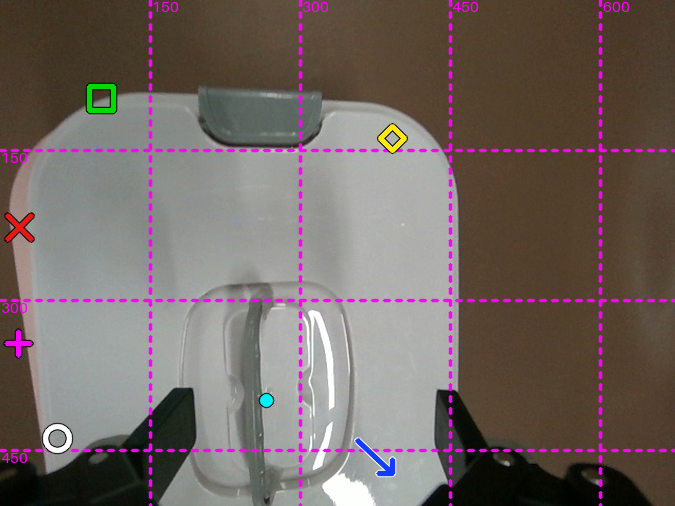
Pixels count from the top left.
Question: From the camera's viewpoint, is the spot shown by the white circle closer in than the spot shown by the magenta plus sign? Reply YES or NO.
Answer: YES

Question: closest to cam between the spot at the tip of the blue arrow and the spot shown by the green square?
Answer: Going with the spot at the tip of the blue arrow.

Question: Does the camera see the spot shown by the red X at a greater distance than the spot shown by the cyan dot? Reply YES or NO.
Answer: NO

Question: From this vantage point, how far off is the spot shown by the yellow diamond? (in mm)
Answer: I'd say 232 mm.

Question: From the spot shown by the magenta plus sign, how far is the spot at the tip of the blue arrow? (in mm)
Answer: It's about 320 mm.

